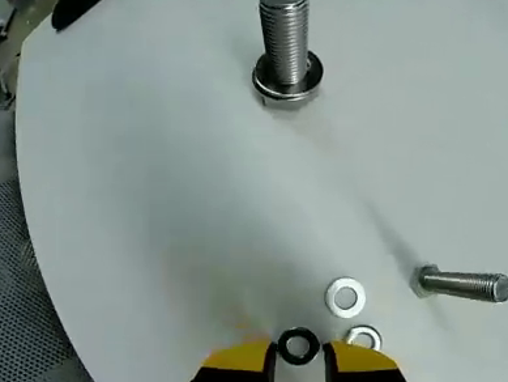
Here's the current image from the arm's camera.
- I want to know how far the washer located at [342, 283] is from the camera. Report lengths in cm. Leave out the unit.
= 12.5
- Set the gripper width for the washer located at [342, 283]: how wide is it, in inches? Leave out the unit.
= 0.7
